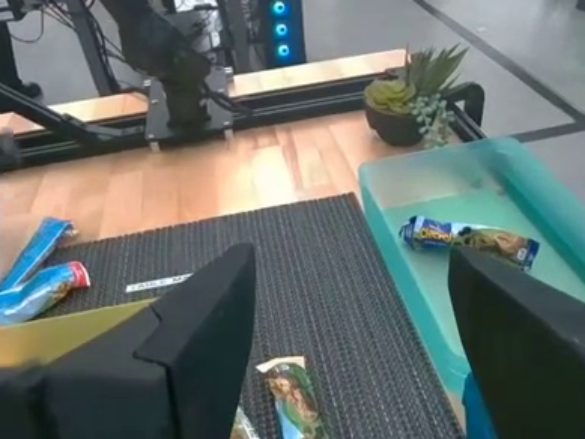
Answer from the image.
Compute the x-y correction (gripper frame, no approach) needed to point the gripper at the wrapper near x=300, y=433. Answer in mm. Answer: You'd move 20mm to the left and 232mm down.
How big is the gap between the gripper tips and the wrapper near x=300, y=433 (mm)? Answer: That's about 287mm.
